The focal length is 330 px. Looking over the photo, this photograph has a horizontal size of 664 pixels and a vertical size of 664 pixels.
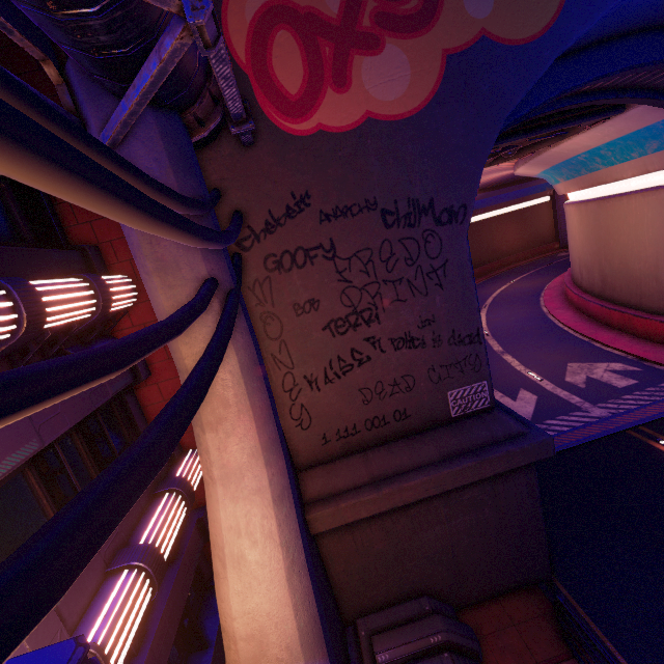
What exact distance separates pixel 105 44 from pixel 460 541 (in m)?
9.75

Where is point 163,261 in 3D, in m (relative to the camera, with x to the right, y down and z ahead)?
(-2.21, -0.92, 4.34)

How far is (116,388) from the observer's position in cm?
695

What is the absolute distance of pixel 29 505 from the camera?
5.15m

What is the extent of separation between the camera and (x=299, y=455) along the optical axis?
275 inches

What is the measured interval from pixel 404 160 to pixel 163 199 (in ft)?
15.6

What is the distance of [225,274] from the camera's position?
15.2 ft

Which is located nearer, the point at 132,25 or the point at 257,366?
the point at 132,25

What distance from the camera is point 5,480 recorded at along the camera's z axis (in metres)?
4.73

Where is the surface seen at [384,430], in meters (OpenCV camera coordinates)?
(1.12, 2.10, 7.10)

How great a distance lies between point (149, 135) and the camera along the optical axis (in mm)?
4051

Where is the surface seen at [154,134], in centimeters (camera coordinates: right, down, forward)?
(-217, -241, 405)

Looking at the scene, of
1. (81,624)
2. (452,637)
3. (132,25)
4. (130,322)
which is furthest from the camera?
(130,322)

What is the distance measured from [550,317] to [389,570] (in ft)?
79.1

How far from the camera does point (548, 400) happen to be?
49.4 ft

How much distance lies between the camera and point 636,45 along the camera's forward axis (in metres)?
8.63

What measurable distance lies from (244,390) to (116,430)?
5.02 meters

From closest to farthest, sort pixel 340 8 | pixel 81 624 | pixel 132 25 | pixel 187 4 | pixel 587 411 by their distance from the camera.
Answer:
pixel 187 4
pixel 132 25
pixel 81 624
pixel 340 8
pixel 587 411

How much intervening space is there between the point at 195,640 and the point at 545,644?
7759 millimetres

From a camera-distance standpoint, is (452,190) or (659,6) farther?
(659,6)

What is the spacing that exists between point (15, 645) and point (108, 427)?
8071mm

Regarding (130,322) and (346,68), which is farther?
(130,322)

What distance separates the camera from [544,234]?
5178 cm
